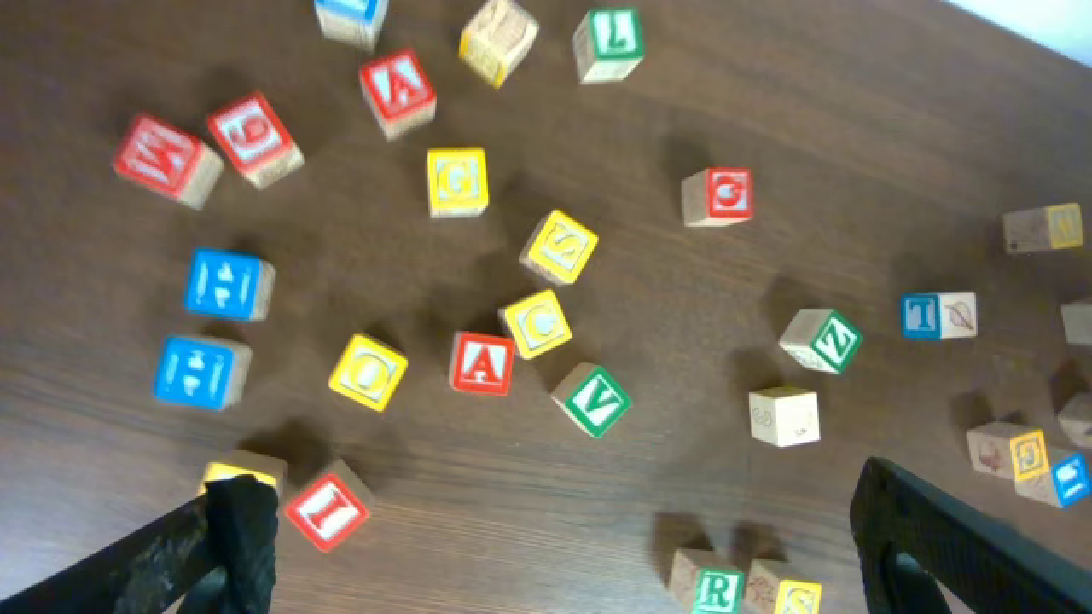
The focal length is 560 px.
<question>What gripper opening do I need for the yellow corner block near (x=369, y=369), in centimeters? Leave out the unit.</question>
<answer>3.0</answer>
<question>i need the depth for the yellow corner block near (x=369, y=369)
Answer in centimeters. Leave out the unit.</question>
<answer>28.5</answer>
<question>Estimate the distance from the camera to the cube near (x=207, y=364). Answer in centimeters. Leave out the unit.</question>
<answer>26.7</answer>
